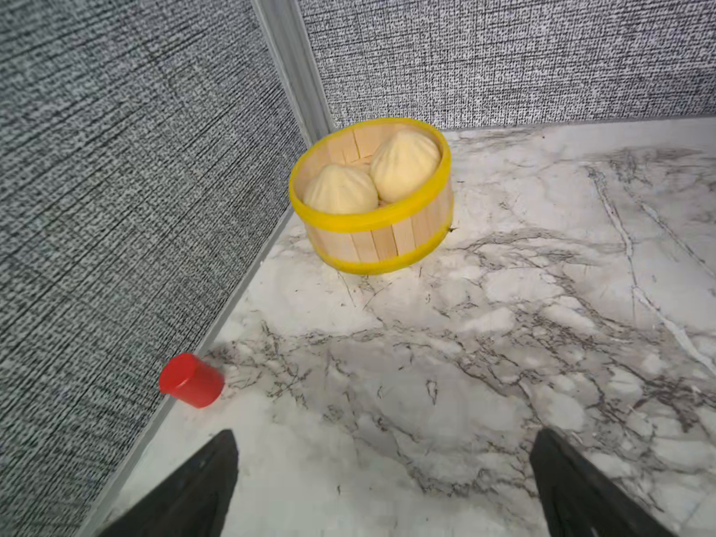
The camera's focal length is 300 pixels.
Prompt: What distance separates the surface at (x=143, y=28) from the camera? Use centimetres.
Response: 29.7

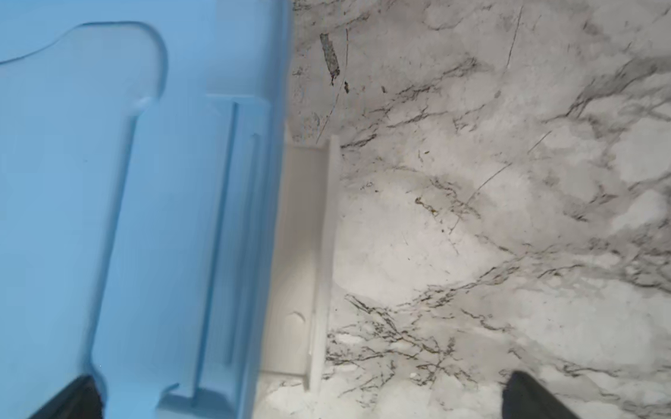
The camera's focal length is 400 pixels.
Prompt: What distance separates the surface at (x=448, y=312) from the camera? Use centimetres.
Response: 29.5

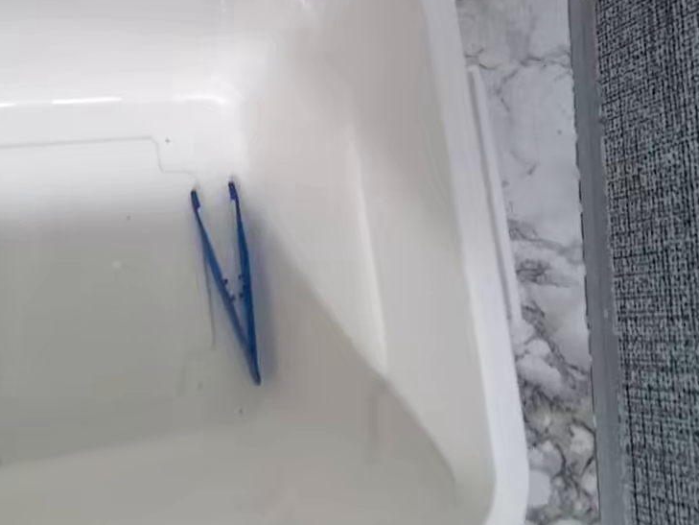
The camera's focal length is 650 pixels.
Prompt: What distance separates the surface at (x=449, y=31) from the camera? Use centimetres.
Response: 23.1

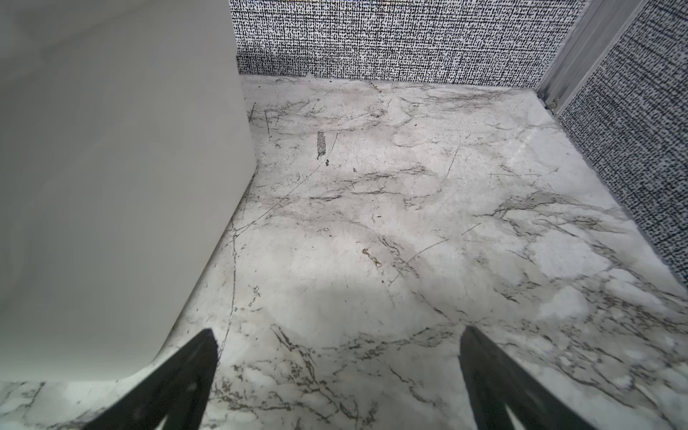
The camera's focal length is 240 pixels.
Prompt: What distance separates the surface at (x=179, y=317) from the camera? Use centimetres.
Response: 16.6

